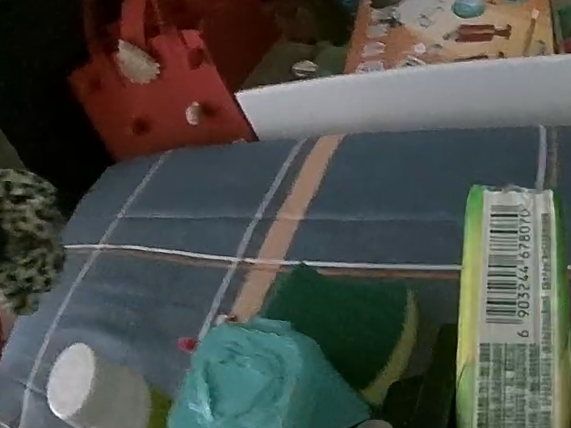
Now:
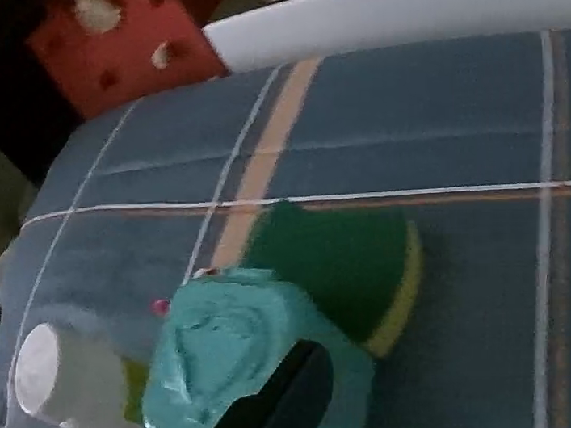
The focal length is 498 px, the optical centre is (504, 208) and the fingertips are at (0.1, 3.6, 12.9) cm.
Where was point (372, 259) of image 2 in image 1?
[376, 323]
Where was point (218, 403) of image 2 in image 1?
[236, 424]
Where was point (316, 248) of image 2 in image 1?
[329, 308]
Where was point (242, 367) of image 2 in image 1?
[260, 398]
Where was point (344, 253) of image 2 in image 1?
[351, 315]
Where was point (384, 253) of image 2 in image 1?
[386, 319]
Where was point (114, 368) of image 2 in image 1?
[141, 389]
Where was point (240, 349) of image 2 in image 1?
[260, 383]
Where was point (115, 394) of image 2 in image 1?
[141, 411]
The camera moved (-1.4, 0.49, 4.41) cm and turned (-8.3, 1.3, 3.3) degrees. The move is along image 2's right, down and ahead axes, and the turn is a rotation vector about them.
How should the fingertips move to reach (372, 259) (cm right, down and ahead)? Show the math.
Same point in image 1: (376, 323)
Lens distortion: small
Without the rotation = (376, 323) rotated by (8.3, -1.3, -3.3) degrees = (372, 257)
Parallax in y = 257 - 259 = -2 px, too small to triangulate
Estimated depth ~ 24.6 cm
Right of the camera ~ -6.7 cm
Down from the camera ~ 2.6 cm
Offset = (right, down, depth) - fingertips = (-6.7, 2.6, 24.6) - (0.1, 3.6, 12.9) = (-6.8, -1.0, 11.7) cm
Would closing now pinch that exact spot? no
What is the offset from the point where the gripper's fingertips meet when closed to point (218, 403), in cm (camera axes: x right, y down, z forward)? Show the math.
Same point in image 1: (236, 424)
Lens distortion: too large to triangulate
Estimated depth ~ 15.5 cm
Right of the camera ~ -10.8 cm
Down from the camera ~ 7.4 cm
Offset = (right, down, depth) - fingertips = (-10.8, 7.4, 15.5) - (0.1, 3.6, 12.9) = (-10.9, 3.8, 2.6) cm
Would closing now pinch that exact spot? no
